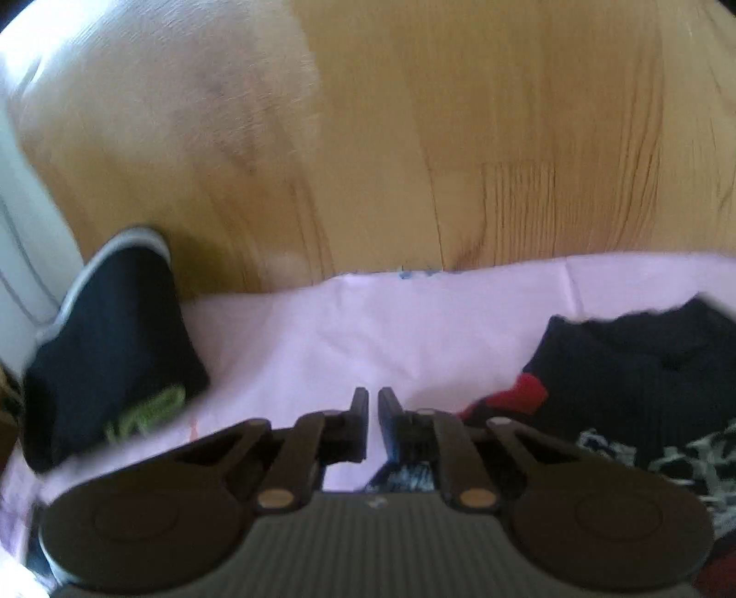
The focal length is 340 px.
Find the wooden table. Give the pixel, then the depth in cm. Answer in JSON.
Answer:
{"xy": [460, 138], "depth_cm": 19.0}

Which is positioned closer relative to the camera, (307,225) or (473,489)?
(473,489)

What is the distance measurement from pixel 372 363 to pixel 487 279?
10.4 cm

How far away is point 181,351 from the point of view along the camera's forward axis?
0.674 feet

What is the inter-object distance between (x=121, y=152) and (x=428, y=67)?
257 mm

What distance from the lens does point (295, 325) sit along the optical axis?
245 mm

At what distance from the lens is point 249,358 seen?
23.1cm

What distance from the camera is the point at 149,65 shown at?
0.518 feet

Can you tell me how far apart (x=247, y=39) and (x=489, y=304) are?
0.238 metres

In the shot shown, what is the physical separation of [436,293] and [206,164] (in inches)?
7.89

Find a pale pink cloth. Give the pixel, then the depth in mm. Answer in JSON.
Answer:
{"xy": [322, 331], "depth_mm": 234}

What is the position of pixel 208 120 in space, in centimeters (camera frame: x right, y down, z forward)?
(-12.2, -14.1, 19.6)

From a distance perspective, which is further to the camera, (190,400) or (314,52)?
(190,400)

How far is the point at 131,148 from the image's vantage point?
0.686 ft

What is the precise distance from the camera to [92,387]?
0.582 ft

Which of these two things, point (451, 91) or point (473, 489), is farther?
point (451, 91)

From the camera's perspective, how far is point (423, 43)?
0.491 feet

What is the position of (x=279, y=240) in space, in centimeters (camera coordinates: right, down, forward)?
(-7.9, -6.2, 26.5)

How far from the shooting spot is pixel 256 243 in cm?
27.0

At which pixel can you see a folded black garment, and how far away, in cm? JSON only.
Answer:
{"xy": [111, 350], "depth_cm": 18.7}
